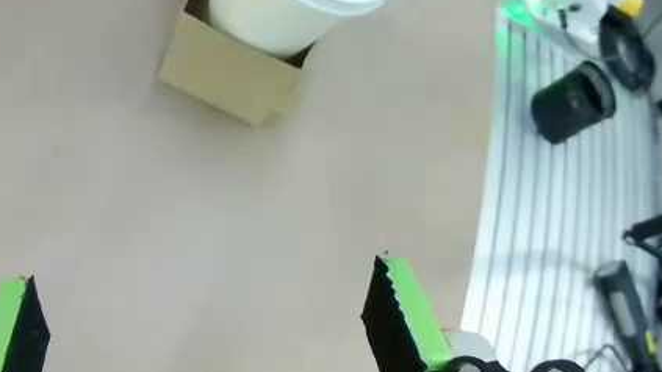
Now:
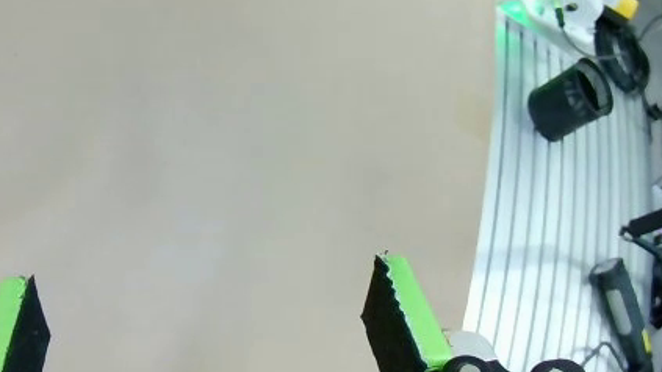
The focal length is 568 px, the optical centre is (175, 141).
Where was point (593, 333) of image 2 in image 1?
[596, 336]
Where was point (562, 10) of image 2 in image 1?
[565, 10]
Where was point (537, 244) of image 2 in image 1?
[539, 248]
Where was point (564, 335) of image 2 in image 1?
[566, 337]
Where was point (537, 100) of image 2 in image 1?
[540, 103]
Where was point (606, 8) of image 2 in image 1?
[610, 7]
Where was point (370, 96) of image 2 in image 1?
[365, 111]
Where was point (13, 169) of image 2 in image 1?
[13, 193]
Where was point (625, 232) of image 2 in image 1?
[627, 236]
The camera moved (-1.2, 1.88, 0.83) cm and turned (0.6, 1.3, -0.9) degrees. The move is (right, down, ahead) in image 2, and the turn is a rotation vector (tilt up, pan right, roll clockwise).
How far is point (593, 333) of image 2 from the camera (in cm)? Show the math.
Same point in image 1: (596, 336)
Lens distortion: too large to triangulate
Depth by eye ≈ 57.4 cm
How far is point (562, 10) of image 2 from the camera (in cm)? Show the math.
Same point in image 1: (565, 10)
Lens distortion: too large to triangulate
Depth by eye ≈ 73.9 cm
